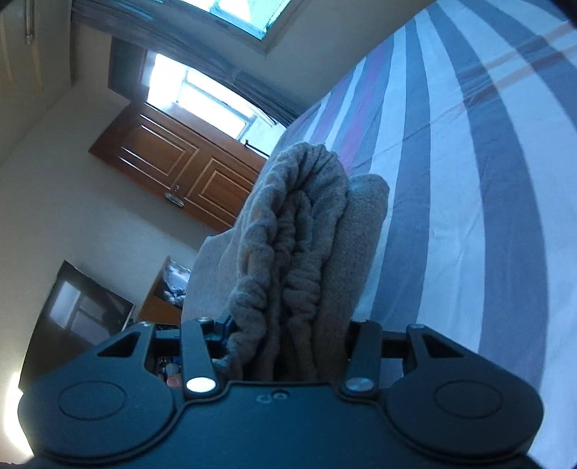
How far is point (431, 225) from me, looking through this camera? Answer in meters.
0.195 meters.
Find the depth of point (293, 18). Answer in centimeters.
121.4 centimeters.
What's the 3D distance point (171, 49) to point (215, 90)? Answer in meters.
1.005 meters.
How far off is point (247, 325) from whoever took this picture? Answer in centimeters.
9.7 centimeters.
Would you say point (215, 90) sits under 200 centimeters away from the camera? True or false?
False.
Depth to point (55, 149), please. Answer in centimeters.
171.3 centimeters.
